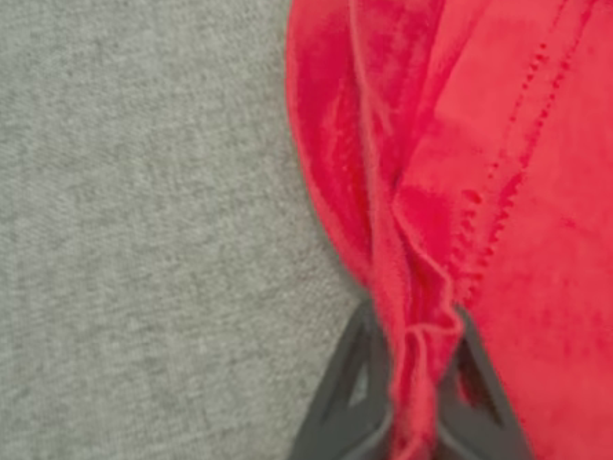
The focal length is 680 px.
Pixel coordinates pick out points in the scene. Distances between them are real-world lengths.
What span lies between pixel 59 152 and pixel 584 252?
0.285 feet

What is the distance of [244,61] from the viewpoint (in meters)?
0.13

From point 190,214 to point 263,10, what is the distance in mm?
48

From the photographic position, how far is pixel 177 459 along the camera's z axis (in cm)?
9.0

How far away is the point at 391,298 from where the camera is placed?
0.299 feet

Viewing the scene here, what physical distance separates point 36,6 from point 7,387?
8.0cm

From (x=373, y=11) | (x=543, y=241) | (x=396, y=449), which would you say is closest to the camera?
(x=396, y=449)

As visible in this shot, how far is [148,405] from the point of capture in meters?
0.09

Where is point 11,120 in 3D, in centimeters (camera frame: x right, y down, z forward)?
(-5.1, -1.9, 12.4)

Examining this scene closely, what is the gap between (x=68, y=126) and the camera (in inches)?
4.83

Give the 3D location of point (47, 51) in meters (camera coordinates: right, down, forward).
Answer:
(-0.047, -0.033, 0.133)

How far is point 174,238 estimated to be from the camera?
0.11 meters

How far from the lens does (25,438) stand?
93 mm

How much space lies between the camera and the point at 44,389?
9.7cm

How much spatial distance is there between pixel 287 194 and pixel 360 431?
0.05 m

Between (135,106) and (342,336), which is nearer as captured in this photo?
(342,336)

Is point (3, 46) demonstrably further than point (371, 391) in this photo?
Yes

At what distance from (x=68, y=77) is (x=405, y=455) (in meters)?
0.09

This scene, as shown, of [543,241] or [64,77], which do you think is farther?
[64,77]

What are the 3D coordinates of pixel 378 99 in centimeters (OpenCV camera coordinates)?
(1.2, -2.1, 11.3)

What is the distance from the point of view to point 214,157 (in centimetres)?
11.7

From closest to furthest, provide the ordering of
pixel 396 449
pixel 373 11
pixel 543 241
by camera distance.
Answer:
pixel 396 449 < pixel 543 241 < pixel 373 11
